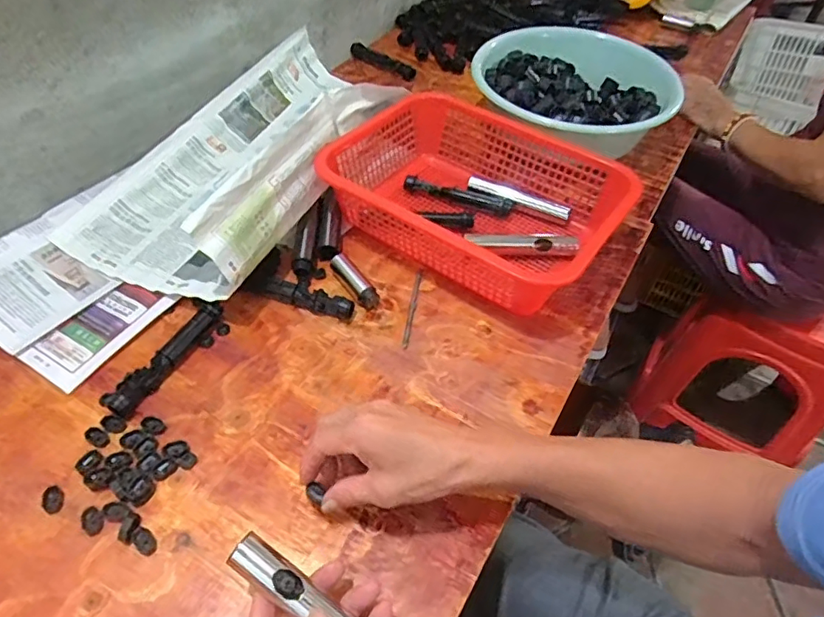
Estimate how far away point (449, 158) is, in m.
0.62
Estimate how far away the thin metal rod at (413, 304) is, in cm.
61.7
